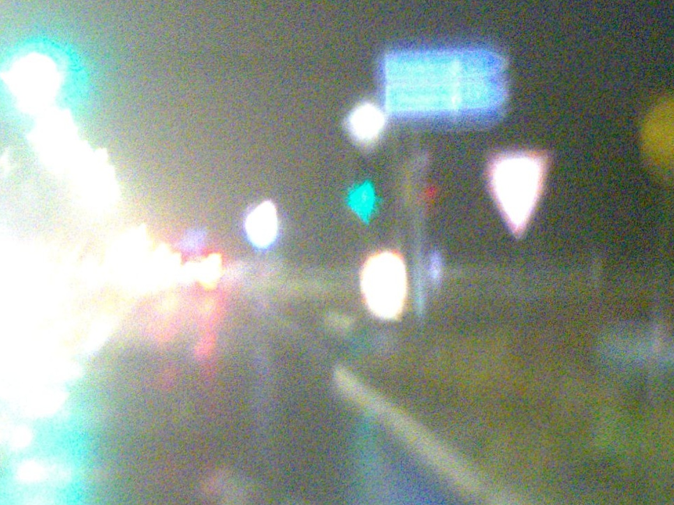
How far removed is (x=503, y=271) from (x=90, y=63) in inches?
378

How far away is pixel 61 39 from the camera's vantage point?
4972 centimetres

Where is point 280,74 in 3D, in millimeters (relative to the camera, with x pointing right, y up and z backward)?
(-1159, 3603, -48762)

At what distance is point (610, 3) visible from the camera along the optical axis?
159 feet

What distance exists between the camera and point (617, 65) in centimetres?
4853

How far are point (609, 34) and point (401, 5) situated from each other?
422 centimetres

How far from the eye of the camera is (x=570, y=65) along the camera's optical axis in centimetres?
4866

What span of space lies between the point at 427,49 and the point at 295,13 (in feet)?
9.06

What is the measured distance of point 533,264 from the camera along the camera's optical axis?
49328mm

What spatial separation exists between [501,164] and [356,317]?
491 centimetres

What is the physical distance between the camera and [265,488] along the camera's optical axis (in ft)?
51.1

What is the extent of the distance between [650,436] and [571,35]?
109 feet

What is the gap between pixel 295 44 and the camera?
160 feet

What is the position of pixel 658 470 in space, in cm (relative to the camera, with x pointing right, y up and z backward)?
(194, -131, -1457)

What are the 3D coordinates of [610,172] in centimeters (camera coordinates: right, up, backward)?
(556, 162, -4900)

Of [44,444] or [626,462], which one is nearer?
[626,462]

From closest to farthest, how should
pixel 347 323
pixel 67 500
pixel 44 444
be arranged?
pixel 67 500 < pixel 44 444 < pixel 347 323

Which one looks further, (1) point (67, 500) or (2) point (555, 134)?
(2) point (555, 134)

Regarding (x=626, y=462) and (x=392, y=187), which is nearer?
(x=626, y=462)

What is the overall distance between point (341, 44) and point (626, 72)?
577 centimetres

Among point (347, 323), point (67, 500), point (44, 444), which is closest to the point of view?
point (67, 500)

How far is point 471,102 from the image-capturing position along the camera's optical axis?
4882cm

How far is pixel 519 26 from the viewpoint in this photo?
4868cm
